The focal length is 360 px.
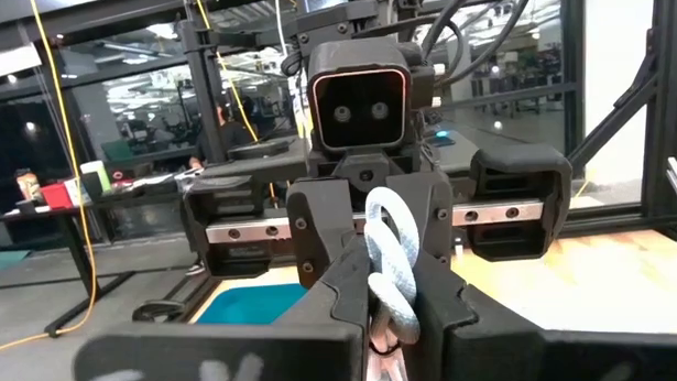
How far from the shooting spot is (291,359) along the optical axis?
36 mm

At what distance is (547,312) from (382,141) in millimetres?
330

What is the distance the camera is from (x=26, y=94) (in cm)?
338.9

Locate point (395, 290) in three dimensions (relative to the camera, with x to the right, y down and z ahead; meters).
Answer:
(0.012, 0.021, 0.076)

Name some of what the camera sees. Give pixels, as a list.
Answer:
- cord (392,238)

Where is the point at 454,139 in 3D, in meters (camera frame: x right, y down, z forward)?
(0.408, -0.181, 1.257)

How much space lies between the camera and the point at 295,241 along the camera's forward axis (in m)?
0.171

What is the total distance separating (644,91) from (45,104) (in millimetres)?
4428

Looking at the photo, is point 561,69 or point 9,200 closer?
point 561,69

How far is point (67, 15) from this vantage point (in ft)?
9.858

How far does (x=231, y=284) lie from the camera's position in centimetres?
61.5

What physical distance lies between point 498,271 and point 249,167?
68.3 cm

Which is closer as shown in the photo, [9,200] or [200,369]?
[200,369]

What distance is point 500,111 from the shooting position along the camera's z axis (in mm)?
3196

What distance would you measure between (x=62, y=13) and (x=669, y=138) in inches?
158.73

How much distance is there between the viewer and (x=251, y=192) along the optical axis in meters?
0.180

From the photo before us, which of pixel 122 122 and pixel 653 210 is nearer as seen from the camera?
pixel 653 210

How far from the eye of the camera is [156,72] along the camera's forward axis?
10.980 ft
